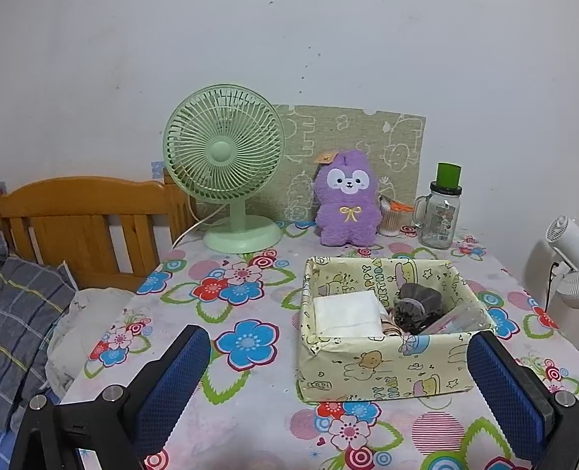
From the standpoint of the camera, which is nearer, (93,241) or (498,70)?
(498,70)

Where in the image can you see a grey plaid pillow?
[2, 321]

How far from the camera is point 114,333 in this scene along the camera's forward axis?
0.383 meters

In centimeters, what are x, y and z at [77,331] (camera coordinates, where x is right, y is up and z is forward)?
(-42.8, -18.3, 48.8)

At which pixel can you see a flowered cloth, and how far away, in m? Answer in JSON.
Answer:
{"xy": [254, 391], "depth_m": 0.312}

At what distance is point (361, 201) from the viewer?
63.1cm

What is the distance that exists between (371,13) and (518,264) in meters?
0.849

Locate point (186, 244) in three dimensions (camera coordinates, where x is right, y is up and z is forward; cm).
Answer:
(-22.6, -2.0, 65.0)

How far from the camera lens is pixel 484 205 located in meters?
0.724

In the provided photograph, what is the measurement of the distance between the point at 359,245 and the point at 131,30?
0.802m

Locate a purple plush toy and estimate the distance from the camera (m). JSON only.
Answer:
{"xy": [348, 205], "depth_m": 0.627}

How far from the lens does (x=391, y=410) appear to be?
0.906 feet

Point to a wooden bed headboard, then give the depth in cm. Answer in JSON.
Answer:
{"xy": [82, 220], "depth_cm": 79.1}

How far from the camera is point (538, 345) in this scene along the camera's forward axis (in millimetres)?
325

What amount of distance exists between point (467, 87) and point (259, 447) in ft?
2.692

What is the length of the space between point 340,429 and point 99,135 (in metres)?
0.873

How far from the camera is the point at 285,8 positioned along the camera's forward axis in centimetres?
57.9

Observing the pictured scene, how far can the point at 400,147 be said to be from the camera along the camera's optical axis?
69.0cm

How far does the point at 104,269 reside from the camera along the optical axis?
85.7cm

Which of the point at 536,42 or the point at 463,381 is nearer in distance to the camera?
the point at 463,381

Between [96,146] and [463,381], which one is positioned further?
[96,146]

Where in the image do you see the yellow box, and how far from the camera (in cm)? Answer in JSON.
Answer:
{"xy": [384, 364], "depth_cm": 25.5}
